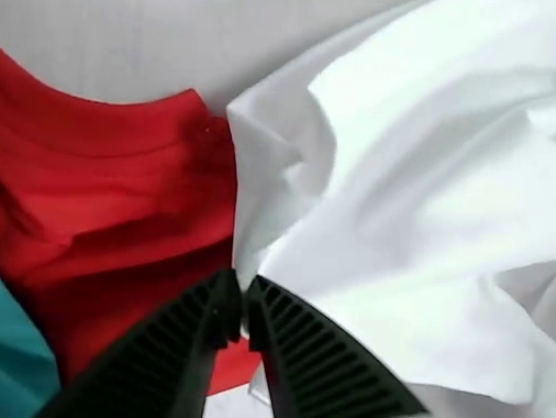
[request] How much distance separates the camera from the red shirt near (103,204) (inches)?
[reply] 7.4 inches.
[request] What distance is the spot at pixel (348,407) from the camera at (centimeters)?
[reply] 8.7 centimeters.
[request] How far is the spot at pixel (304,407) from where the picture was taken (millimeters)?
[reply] 87 millimeters.
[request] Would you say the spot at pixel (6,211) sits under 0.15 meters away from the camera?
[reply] No.
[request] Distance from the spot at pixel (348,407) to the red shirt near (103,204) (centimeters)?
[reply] 13.3 centimeters.
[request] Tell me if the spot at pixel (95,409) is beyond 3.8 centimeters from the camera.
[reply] Yes.
